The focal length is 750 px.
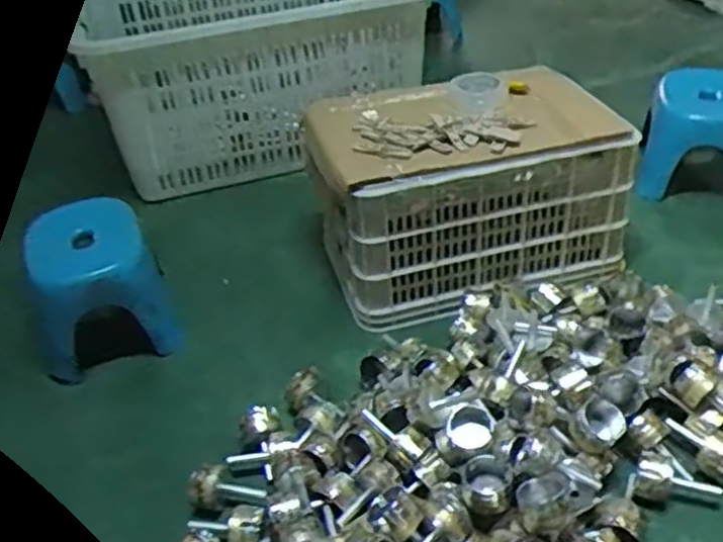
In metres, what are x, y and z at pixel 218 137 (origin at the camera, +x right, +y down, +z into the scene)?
(-0.386, -0.362, 2.017)

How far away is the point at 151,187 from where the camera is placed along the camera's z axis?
1943 mm

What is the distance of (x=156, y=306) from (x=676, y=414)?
0.89 meters

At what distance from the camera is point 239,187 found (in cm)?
197.9

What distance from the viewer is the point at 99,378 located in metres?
1.39

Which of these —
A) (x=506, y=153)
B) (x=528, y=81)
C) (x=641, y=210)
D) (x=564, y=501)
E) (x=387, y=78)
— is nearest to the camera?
(x=564, y=501)

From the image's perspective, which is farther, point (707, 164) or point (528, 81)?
point (707, 164)

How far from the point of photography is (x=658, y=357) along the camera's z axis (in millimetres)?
1160

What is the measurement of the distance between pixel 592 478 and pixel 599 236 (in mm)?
569

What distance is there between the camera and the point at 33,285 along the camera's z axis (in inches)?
51.36

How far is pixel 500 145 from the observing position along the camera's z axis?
4.148 ft

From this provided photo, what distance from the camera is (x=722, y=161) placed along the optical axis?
5.346 ft

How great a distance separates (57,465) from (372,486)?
571 mm

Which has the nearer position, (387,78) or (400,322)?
(400,322)

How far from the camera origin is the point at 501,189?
1.28 m

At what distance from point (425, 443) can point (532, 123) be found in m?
0.59

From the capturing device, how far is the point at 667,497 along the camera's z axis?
974mm

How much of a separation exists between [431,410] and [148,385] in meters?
0.57

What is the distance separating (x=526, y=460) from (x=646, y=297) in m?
0.51

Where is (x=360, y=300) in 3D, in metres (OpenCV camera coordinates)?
(-0.002, 0.055, 1.385)

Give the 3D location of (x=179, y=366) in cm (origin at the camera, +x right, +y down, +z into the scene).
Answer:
(-34.5, 18.1, 141.3)

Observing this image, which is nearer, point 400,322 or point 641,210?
point 400,322

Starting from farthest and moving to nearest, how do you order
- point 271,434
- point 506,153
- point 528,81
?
point 528,81 → point 506,153 → point 271,434
